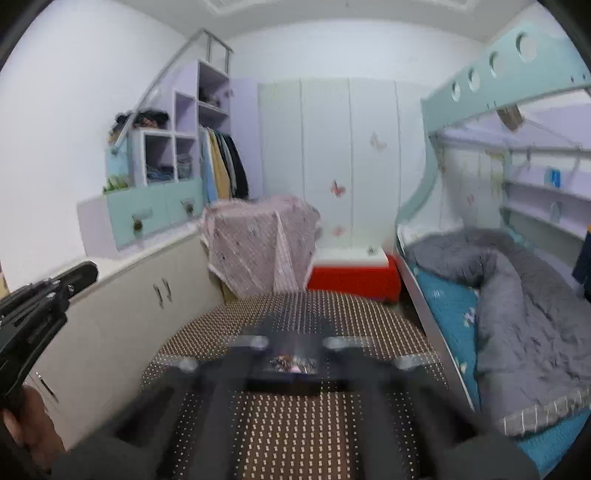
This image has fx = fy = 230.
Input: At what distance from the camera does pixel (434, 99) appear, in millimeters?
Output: 1168
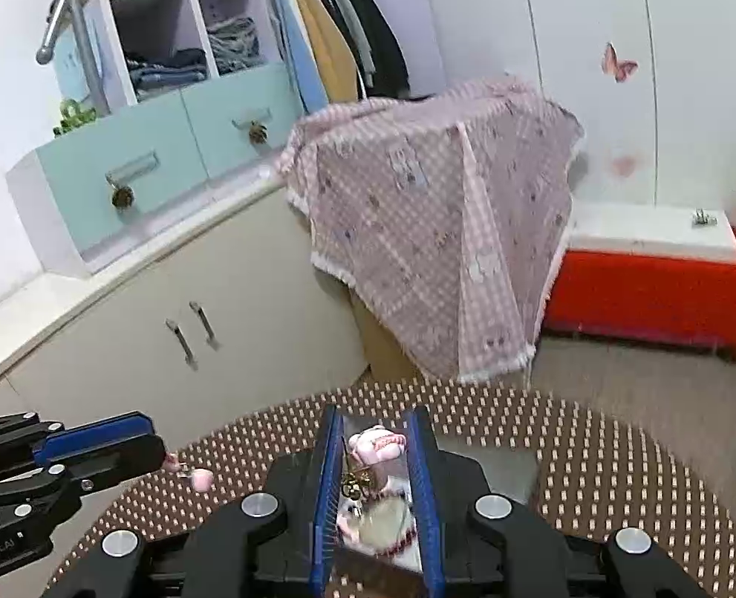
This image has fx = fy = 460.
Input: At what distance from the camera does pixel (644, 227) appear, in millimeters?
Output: 1238
